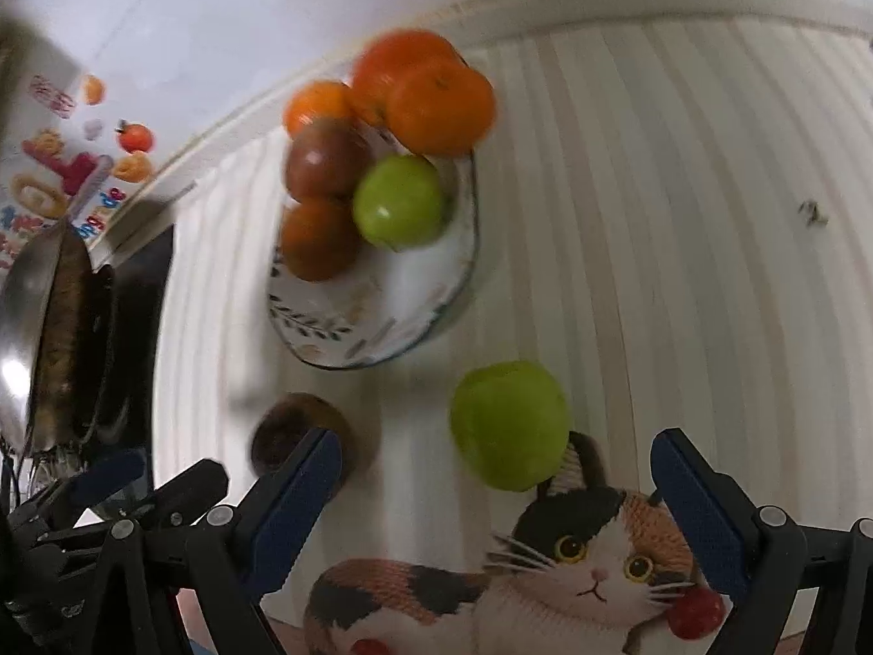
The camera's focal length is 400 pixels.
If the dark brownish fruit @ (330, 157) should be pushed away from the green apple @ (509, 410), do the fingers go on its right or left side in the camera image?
right

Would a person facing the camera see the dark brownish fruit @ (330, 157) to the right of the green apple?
yes

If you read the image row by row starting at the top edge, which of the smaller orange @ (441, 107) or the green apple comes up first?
the smaller orange

